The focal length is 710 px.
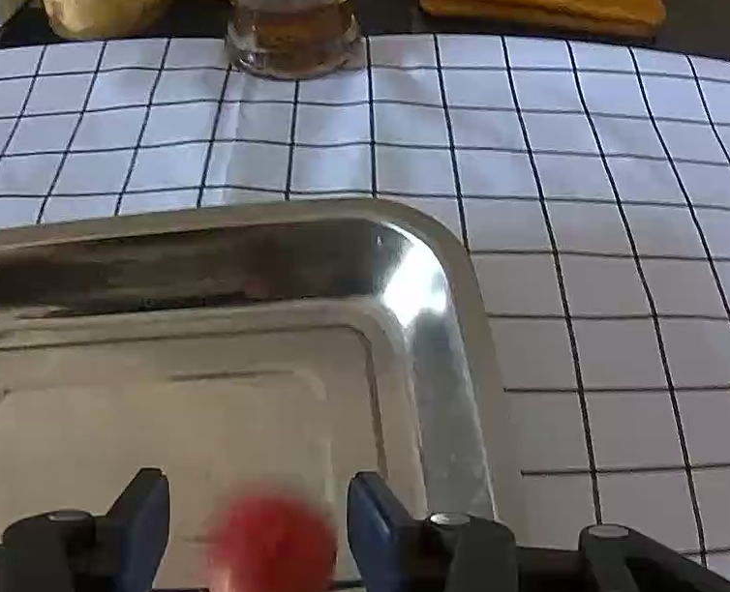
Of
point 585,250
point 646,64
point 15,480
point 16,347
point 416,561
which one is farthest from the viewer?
point 646,64

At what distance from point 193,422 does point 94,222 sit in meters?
0.093

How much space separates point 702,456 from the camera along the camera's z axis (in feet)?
0.862

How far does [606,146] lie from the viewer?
37.3 centimetres

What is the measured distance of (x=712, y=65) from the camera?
1.367ft

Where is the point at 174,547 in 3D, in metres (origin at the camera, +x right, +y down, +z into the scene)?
(-0.065, 0.089, 0.236)

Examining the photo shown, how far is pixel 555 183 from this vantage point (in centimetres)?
35.5

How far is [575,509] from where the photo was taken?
249 millimetres

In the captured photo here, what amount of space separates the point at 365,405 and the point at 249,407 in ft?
0.146

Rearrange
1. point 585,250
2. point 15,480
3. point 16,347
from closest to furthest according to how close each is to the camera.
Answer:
1. point 15,480
2. point 16,347
3. point 585,250

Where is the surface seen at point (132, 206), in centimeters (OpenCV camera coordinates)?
(-11.2, -4.4, 33.6)

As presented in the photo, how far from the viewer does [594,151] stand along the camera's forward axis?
1.216 feet

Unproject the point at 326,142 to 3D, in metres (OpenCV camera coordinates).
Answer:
(-0.019, -0.079, 0.368)

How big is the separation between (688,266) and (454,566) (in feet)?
0.940

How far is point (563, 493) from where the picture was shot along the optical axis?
253 mm

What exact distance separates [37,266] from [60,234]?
1.7 centimetres

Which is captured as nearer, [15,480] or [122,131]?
[15,480]

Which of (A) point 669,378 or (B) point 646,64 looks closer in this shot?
(A) point 669,378

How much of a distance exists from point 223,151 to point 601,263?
0.193 m

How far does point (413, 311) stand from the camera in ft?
0.927

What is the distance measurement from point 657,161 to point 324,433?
239 millimetres

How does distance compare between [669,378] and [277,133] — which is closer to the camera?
[669,378]

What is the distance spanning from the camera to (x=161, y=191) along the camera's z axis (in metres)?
0.342
